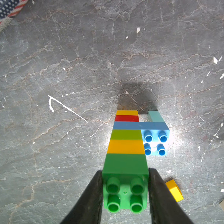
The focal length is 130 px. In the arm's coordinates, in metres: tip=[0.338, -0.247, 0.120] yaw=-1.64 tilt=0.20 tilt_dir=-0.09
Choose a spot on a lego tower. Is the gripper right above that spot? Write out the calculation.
Lego tower: at (126, 145)
Spot straight below the gripper: (126, 177)
Offset right in the image ~ 0.000 m
Offset up in the image ~ 0.017 m
Image right, in the arm's axes = (cos(yaw), sin(yaw)) = (cos(-1.64), sin(-1.64)) = (-0.069, -0.998)
Image up, in the arm's axes = (-sin(yaw), cos(yaw)) = (0.998, -0.069)
Move = offset right * image right + offset up * image up = 0.000 * (-0.069, -0.998) + 0.017 * (0.998, -0.069) = (0.017, -0.001) m
New position = tip + move = (0.338, -0.247) + (0.017, -0.001) = (0.355, -0.248) m
Length of the move = sqrt(0.017**2 + (-0.001)**2) = 0.017 m
Lined up (within 0.02 m)? 0.017 < 0.02, so yes
